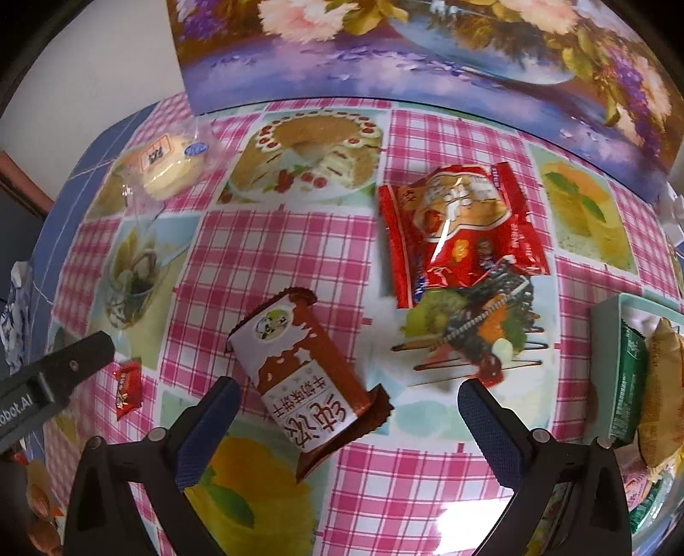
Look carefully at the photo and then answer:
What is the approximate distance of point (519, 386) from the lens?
117 millimetres

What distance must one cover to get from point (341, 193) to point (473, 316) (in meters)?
0.109

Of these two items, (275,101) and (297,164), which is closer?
(297,164)

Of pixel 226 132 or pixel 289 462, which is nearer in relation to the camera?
pixel 289 462

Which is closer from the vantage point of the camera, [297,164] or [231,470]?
[231,470]

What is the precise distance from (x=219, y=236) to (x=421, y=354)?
0.146 meters

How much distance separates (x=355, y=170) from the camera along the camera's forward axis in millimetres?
164

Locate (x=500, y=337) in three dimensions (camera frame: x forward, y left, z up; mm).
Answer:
(125, -84, -20)

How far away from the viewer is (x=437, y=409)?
11.9cm

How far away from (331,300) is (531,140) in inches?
9.44

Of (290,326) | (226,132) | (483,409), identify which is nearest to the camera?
(483,409)

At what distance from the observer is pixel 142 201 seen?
0.518 ft

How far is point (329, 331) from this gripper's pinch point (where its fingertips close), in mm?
24

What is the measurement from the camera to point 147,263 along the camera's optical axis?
0.530 feet

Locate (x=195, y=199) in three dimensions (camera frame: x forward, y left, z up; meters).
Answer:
(0.173, 0.120, 0.081)

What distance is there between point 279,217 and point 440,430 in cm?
15.5

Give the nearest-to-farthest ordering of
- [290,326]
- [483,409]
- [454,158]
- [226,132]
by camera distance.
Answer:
[483,409]
[290,326]
[454,158]
[226,132]

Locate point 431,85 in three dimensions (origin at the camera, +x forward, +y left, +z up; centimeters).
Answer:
(16.4, -7.5, 18.9)

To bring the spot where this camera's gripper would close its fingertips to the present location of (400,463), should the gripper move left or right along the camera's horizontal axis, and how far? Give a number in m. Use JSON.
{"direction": "right", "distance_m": 0.026}

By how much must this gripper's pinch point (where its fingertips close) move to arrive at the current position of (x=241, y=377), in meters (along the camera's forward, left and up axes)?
(0.003, 0.059, -0.006)

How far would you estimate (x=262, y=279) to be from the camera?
0.483 feet

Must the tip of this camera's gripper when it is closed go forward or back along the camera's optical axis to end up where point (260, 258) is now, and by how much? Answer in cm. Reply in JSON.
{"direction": "forward", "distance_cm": 2.2}

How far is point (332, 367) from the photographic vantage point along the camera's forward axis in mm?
106

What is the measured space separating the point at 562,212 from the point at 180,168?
29.2 centimetres

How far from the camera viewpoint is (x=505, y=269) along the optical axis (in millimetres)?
136

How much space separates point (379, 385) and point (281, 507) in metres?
0.093

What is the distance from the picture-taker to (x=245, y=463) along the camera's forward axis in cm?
11.8
